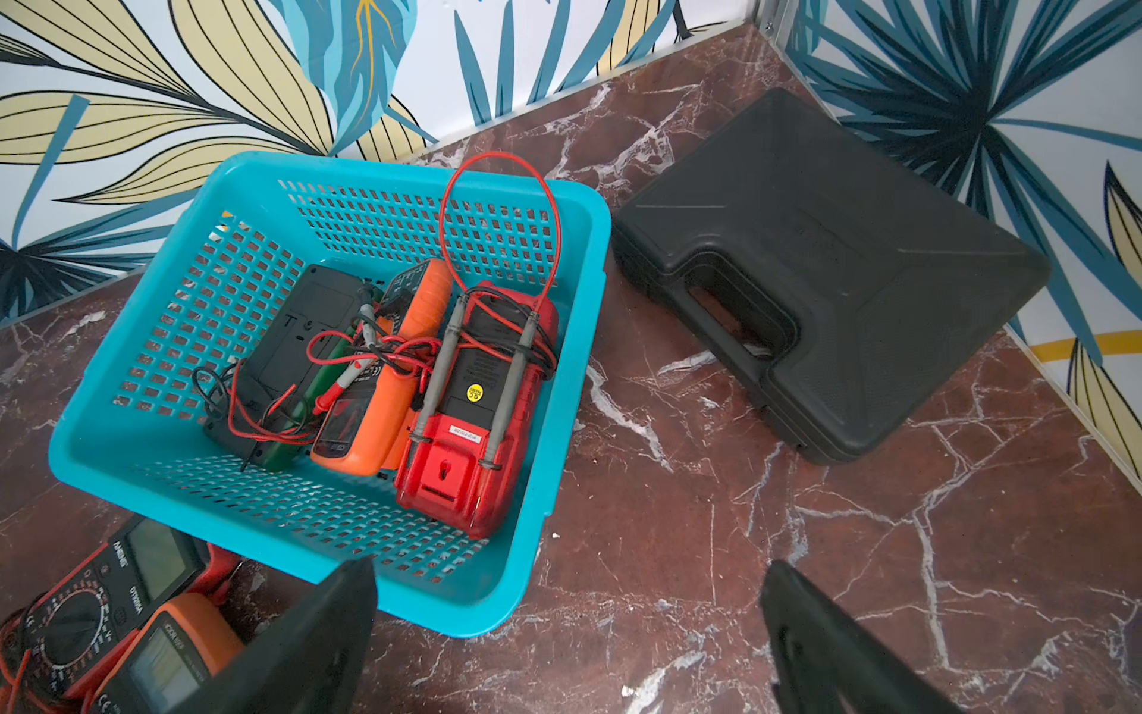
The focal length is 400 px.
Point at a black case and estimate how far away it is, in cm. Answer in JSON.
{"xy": [866, 273], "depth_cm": 27.1}
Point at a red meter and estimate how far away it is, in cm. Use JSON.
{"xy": [156, 556], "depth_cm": 31.6}
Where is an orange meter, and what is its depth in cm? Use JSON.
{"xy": [363, 437], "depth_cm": 27.6}
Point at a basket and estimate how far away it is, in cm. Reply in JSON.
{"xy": [279, 214], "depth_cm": 38.0}
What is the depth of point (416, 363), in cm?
30.0
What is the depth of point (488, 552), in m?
0.27
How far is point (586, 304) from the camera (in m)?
0.25
